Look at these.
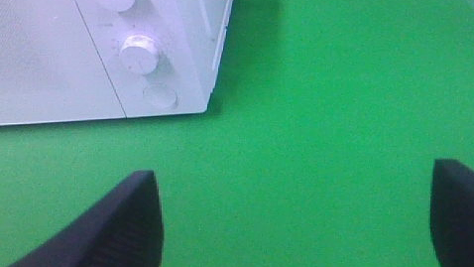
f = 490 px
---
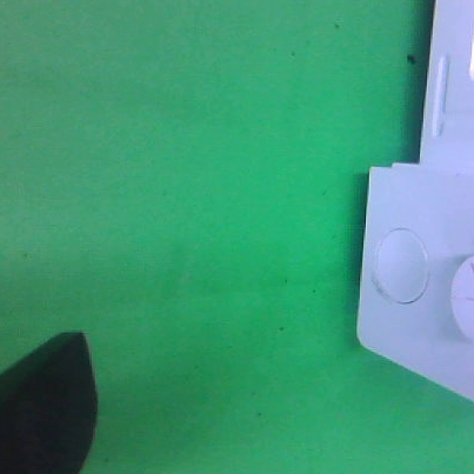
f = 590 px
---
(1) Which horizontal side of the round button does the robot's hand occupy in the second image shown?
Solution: left
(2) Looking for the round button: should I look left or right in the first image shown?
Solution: left
